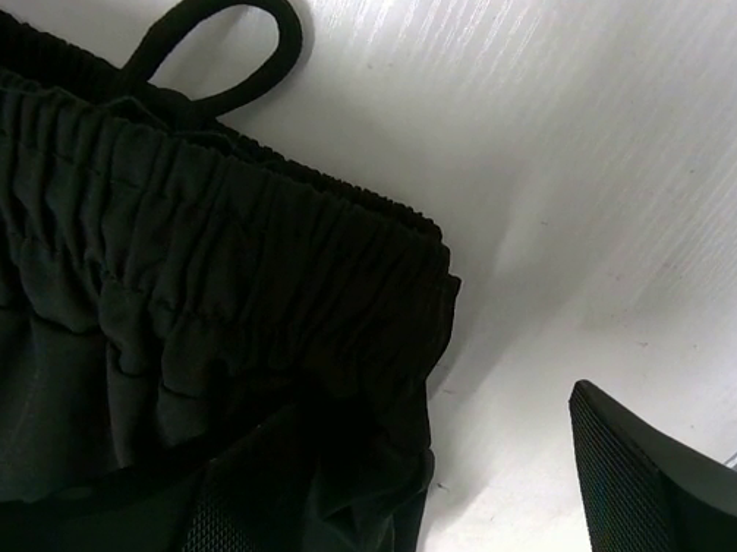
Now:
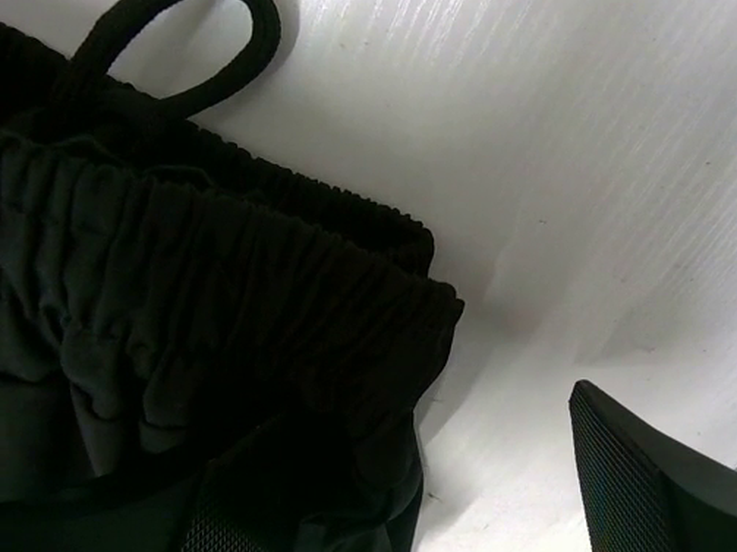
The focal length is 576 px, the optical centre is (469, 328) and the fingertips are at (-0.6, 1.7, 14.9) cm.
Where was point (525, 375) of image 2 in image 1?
[530, 369]
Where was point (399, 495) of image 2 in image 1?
[408, 482]
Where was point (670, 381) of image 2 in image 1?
[664, 376]
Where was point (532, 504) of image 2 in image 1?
[536, 496]
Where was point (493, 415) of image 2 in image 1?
[501, 406]
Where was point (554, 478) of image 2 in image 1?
[558, 470]
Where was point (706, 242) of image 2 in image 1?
[693, 243]
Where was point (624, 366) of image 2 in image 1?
[622, 361]
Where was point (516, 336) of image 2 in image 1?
[521, 330]
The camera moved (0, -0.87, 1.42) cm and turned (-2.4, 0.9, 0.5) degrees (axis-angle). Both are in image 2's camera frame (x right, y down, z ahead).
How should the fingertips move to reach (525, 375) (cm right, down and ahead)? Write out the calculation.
Match in image 1: (530, 369)
Lens distortion: small
Without the rotation = (530, 369) rotated by (2.4, -0.9, -0.5) degrees = (521, 344)
Disparity in y = 344 − 375 = -31 px
Pixels from centre = 344 − 328 = 16 px
Depth = (focal length × move down − pixels from centre × move ahead) / disparity = (576 × (-0.87) − 16 × 1.42) / (-31) = (-501.12 − 22.72) / (-31) = -523.84 / (-31) = 16.9 cm
Right of the camera = (x − centre x) × depth / focal length = (525 − 469) × 16.9 / 576 = 1.6 cm
Down from the camera = (y − centre y) × depth / focal length = (375 − 328) × 16.9 / 576 = 1.4 cm
Offset = (right, down, depth) − fingertips = (1.6, 1.4, 16.9) − (-0.6, 1.7, 14.9) = (2.2, -0.3, 2.0) cm
Between the fingers? maybe
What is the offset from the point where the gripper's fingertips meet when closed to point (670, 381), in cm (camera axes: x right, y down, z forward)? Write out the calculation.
Match in image 1: (664, 376)
Lens distortion: small
Without the rotation = (664, 376) rotated by (2.4, -0.9, -0.5) degrees = (654, 350)
Disparity in y = 350 − 381 = -31 px
Pixels from centre = 350 − 328 = 22 px
Depth = (focal length × move down − pixels from centre × move ahead) / disparity = (576 × (-0.87) − 22 × 1.42) / (-31) = (-501.12 − 31.24) / (-31) = -532.36 / (-31) = 17.2 cm
Right of the camera = (x − centre x) × depth / focal length = (670 − 469) × 17.2 / 576 = 6.0 cm
Down from the camera = (y − centre y) × depth / focal length = (381 − 328) × 17.2 / 576 = 1.6 cm
Offset = (right, down, depth) − fingertips = (6.0, 1.6, 17.2) − (-0.6, 1.7, 14.9) = (6.6, -0.1, 2.3) cm
Between the fingers? no
